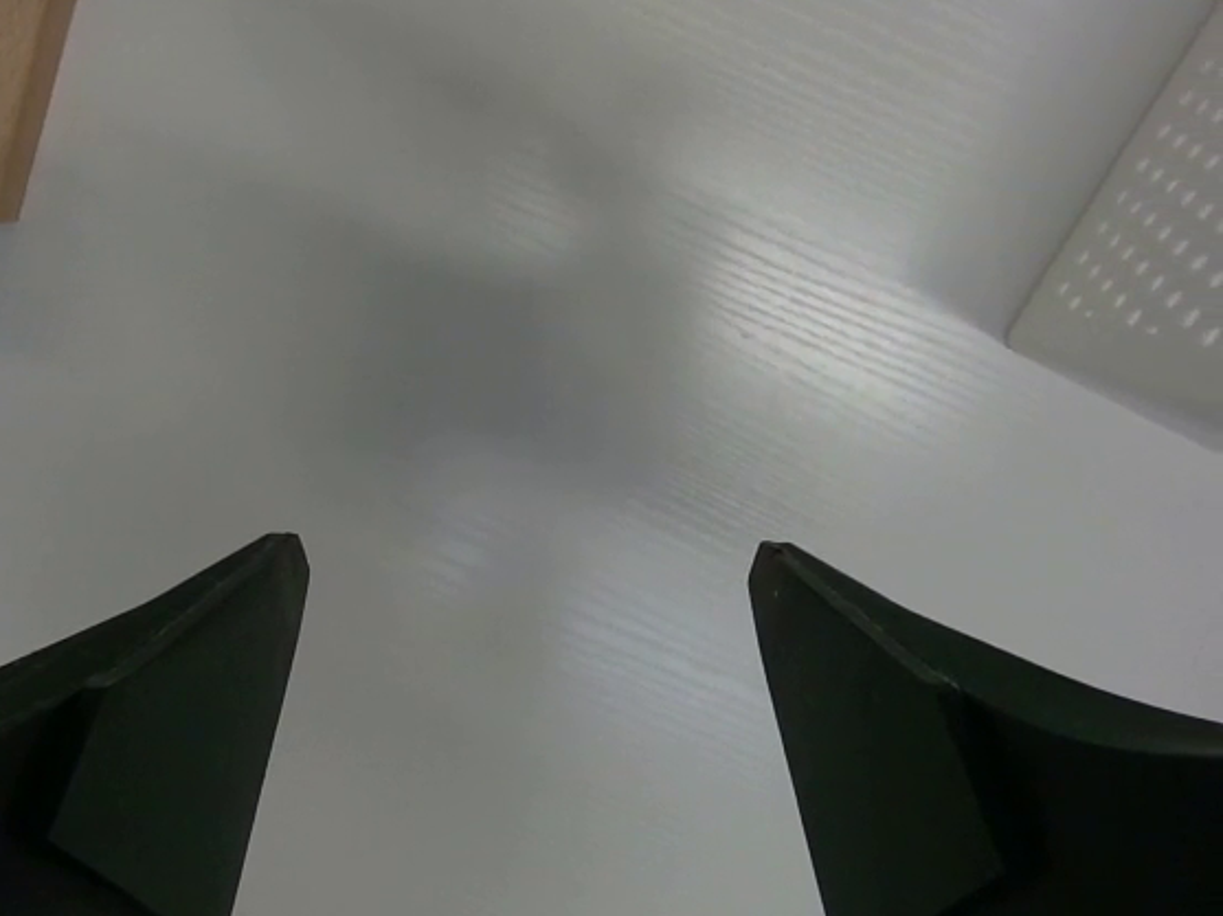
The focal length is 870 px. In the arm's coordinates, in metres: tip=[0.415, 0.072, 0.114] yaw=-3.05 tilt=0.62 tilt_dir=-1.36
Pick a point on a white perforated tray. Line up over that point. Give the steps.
White perforated tray: at (1123, 313)
Spot straight below the gripper: (556, 413)
Gap right in the image ≈ 0.139 m
Gap up in the image ≈ 0.037 m
Image right, in the arm's axes = (cos(yaw), sin(yaw)) = (cos(-3.05), sin(-3.05)) = (-0.996, -0.091)
Image up, in the arm's axes = (-sin(yaw), cos(yaw)) = (0.091, -0.996)
Move = gap right * image right + gap up * image up = 0.139 * (-0.996, -0.091) + 0.037 * (0.091, -0.996) = (-0.135, -0.050) m
Goal = tip + move = (0.415, 0.072) + (-0.135, -0.050) = (0.280, 0.022) m
Length of the move = sqrt((-0.135)^2 + (-0.050)^2) = 0.144 m
Lined up already (within 0.02 m)? 0.144 >= 0.02, so no
